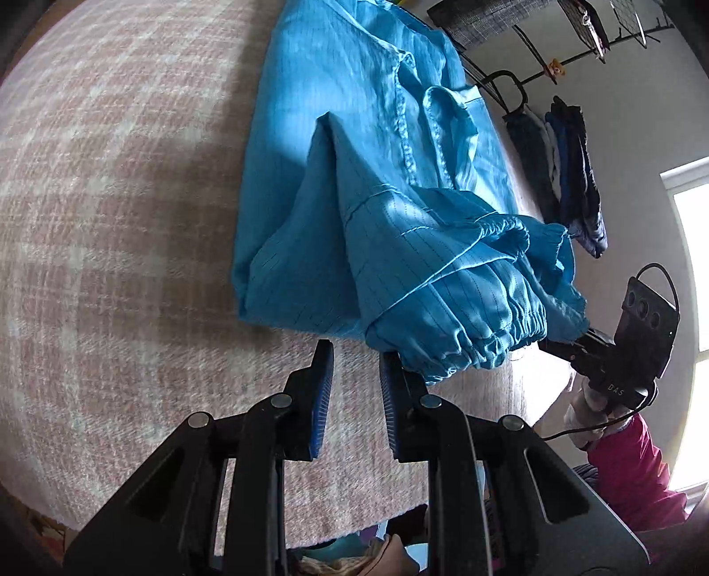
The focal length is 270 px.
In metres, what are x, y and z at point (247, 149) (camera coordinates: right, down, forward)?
(-0.058, -0.071, 0.126)

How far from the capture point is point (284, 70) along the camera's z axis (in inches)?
5.51

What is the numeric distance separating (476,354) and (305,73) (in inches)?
8.01

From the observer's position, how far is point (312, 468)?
122mm

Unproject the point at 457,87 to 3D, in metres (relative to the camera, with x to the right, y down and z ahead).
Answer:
(0.154, -0.290, 0.314)

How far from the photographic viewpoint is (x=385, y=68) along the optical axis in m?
0.19

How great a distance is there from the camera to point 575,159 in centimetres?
37.5

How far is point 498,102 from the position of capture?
931 mm

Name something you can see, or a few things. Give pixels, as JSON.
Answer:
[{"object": "pink plaid bed cover", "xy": [110, 222]}]

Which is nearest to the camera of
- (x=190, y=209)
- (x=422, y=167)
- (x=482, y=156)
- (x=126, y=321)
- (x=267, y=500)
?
(x=267, y=500)

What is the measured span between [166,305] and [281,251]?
2.44 inches

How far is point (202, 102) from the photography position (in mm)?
126

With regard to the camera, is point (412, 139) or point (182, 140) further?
point (412, 139)

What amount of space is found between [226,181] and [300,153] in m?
0.04

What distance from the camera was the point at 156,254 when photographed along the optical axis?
105 mm

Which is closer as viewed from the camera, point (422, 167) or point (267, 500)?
point (267, 500)

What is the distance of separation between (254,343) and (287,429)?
0.214ft

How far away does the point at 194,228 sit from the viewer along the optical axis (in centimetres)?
11.7
